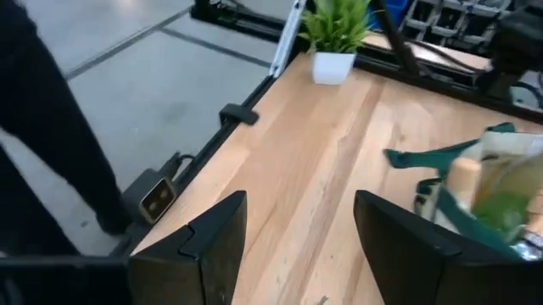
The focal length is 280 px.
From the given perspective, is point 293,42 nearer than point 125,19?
Yes

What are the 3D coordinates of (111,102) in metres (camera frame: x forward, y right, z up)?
(1.767, -1.049, 0.335)

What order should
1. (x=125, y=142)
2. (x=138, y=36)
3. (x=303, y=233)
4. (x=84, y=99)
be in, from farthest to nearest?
(x=138, y=36)
(x=84, y=99)
(x=125, y=142)
(x=303, y=233)

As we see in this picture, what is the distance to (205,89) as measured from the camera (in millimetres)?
1877

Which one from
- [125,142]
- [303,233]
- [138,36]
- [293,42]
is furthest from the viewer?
[138,36]

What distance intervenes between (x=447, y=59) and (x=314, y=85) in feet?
1.017

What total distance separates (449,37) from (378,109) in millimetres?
1959

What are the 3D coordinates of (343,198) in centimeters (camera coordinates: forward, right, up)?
(35.7, 9.2, -5.8)

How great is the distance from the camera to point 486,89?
47.7 cm

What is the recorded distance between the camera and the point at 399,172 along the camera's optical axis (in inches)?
15.26

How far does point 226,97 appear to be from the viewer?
5.998 ft

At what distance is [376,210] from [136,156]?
159.2 centimetres

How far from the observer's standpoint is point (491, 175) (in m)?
0.267

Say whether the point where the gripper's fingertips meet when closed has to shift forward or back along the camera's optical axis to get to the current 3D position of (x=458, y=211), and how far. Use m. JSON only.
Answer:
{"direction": "forward", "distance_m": 0.078}

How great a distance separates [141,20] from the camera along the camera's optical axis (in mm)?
2481

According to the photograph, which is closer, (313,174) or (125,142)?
(313,174)

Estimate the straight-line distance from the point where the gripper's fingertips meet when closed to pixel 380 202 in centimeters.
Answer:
3.1

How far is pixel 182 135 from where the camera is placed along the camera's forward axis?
159.4 cm

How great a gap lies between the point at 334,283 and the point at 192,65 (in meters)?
2.061

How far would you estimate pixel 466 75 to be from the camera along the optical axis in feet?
1.678

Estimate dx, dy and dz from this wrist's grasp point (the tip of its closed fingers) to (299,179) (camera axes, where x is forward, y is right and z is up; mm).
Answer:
(265, 25, -16)

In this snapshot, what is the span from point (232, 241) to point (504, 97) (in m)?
0.587

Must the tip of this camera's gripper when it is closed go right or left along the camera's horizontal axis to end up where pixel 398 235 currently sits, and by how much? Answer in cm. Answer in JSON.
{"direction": "right", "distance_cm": 2.4}

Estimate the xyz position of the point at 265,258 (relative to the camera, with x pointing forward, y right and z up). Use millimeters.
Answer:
(305, -8, -117)

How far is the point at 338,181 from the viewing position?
0.373m

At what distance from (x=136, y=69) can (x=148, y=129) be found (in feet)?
2.254

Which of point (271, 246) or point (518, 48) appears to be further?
point (518, 48)
